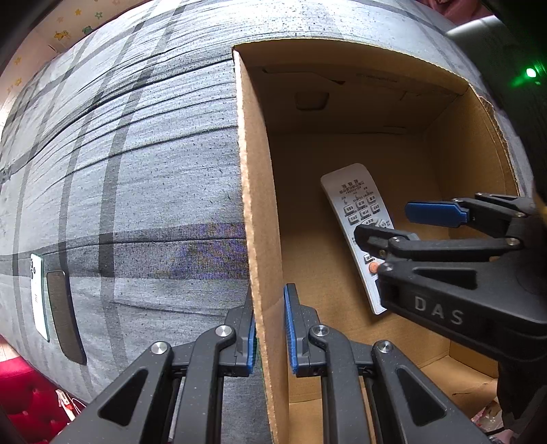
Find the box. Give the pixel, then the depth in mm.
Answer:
(260, 205), 91 mm

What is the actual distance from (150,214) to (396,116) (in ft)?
0.921

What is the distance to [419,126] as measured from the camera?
17.3 cm

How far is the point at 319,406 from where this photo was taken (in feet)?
0.516

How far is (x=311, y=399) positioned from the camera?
0.167 m

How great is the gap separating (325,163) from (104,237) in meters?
0.267

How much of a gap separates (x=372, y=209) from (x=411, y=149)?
11.4 cm

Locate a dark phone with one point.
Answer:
(65,314)

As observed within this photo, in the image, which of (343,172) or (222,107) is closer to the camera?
(343,172)

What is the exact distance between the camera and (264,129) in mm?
120

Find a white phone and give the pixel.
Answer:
[38, 297]

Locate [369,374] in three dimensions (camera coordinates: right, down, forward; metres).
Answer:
(0.038, 0.053, 0.061)

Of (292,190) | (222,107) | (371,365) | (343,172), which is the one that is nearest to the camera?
(371,365)

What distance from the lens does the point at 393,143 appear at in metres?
0.191

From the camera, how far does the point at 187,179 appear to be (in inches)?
7.95

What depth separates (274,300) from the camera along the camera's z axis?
0.307ft

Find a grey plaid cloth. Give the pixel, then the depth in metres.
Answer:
(137, 171), 0.207 metres

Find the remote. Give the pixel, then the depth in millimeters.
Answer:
(359, 212), 165 millimeters

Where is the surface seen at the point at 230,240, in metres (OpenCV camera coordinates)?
(-0.036, 0.004, 0.192)

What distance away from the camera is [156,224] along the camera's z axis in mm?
198

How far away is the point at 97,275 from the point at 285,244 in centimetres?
23.2

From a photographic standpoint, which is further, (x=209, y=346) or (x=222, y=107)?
(x=222, y=107)
